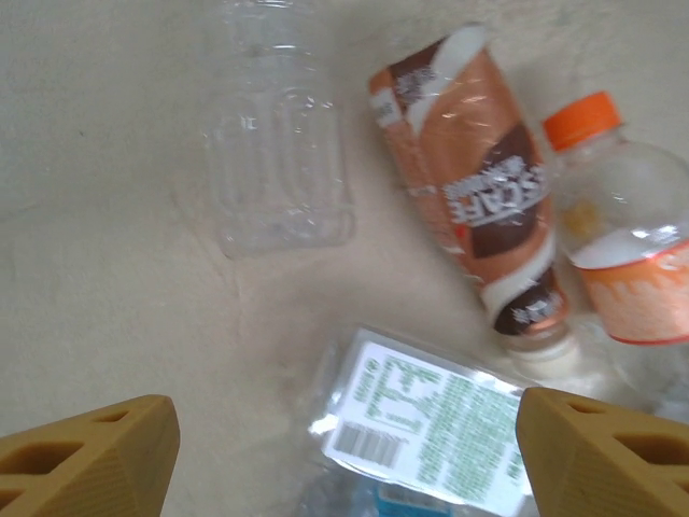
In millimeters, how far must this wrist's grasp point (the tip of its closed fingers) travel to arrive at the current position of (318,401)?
93

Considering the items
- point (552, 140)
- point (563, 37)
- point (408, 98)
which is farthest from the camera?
point (563, 37)

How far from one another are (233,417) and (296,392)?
0.03 m

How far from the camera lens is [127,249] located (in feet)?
0.68

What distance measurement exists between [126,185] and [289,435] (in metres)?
0.15

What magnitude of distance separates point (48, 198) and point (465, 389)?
0.22 m

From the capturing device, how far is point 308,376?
0.710 feet

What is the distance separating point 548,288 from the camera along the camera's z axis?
0.19 m

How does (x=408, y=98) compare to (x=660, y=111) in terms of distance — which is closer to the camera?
(x=408, y=98)

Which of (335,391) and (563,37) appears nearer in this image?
(335,391)

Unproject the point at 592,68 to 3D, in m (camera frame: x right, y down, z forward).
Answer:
(0.141, -0.105, 0.232)

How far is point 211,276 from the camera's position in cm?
21.1

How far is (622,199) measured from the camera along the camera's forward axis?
0.618ft

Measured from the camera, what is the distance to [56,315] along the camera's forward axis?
0.666 ft

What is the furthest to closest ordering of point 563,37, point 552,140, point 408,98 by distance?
1. point 563,37
2. point 552,140
3. point 408,98

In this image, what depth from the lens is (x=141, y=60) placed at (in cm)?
20.6

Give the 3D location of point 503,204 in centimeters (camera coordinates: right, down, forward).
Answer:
(6.6, -2.1, 16.9)

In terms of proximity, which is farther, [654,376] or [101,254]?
[654,376]

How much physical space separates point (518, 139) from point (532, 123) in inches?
3.01

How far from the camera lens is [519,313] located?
0.19 metres

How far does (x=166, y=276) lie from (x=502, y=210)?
0.524 feet

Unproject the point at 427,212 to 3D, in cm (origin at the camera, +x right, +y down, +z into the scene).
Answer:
(3.9, -1.9, 18.9)

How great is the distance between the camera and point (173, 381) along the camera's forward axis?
0.21 metres

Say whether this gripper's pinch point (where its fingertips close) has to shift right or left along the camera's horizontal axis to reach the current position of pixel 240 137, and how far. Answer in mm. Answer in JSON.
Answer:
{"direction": "left", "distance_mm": 40}

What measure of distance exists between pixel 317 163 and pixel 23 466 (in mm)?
127

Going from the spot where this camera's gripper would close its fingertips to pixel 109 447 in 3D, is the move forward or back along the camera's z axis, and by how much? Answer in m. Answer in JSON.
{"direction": "back", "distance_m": 0.023}

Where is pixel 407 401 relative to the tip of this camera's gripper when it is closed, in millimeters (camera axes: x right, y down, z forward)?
(28, 28, 87)
